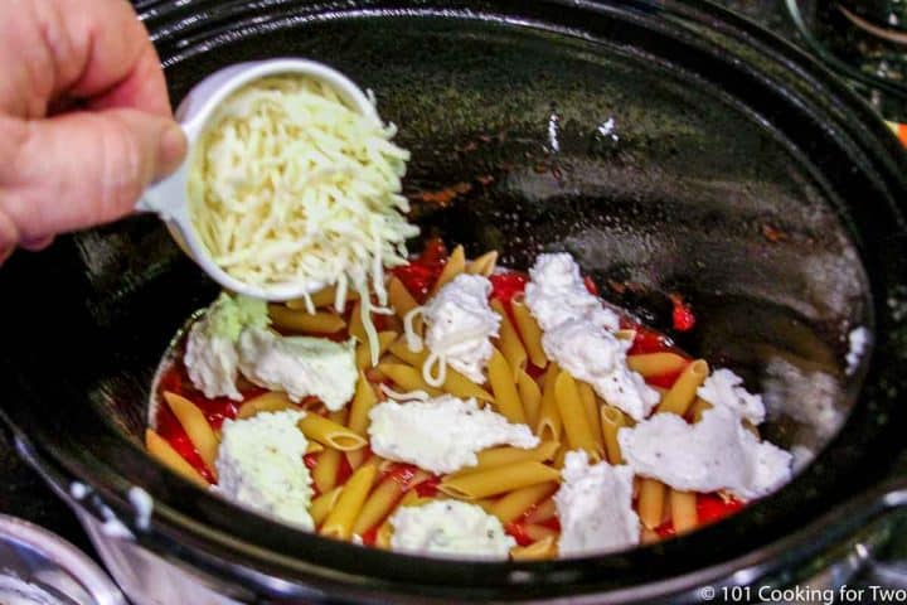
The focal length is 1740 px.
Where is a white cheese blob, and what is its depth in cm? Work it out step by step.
Position in the image: (706, 454)
Edges: (617, 439), (790, 469)
Size in the image = √((790 − 617)² + (469 − 439)²) = 176 px
Actual size ≈ 6.4 cm
Distance from the camera = focal length × actual size / size in the image = 1740 × 6.4 / 176 = 63.3 cm
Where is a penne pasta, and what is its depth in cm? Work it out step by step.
Position in the image: (498, 480)
Edges: (439, 489), (557, 470)
Size in the image = √((557 − 439)² + (489 − 470)²) = 120 px
Actual size ≈ 4.3 cm
Distance from the camera = focal length × actual size / size in the image = 1740 × 4.3 / 120 = 62.4 cm
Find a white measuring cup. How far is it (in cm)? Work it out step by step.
Position in the image: (194, 129)
Edges: (192, 257), (275, 61)
Size in the image = √((275 − 192)² + (257 − 61)²) = 213 px
Actual size ≈ 7.0 cm
Distance from the camera = focal length × actual size / size in the image = 1740 × 7.0 / 213 = 57.2 cm
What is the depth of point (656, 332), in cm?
71.0
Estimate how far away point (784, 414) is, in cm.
64.3
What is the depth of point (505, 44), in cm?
66.3
